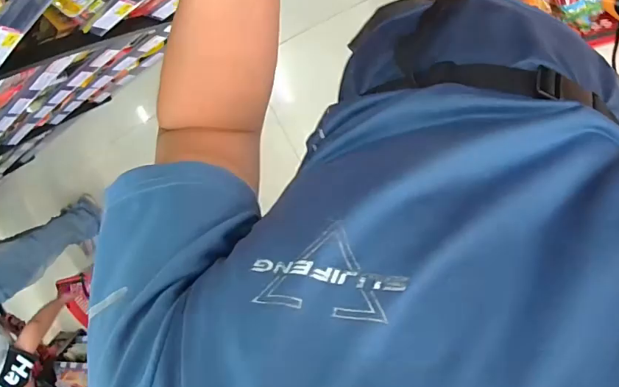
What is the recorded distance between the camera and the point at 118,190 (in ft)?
0.933

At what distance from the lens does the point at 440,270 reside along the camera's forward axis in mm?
203

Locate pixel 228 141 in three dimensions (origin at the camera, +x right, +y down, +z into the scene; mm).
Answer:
(-65, -39, 353)

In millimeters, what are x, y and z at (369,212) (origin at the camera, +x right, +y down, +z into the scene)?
(30, 9, 224)

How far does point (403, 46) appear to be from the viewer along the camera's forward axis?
0.366 m

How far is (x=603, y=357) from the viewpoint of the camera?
6.50 inches

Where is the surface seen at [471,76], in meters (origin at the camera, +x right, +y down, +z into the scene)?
(0.119, -0.086, 0.310)

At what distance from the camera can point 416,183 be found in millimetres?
237

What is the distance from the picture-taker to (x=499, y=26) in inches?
13.42

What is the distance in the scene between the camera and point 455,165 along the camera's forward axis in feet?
0.807

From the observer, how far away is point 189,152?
1.079 feet

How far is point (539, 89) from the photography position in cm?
28.5
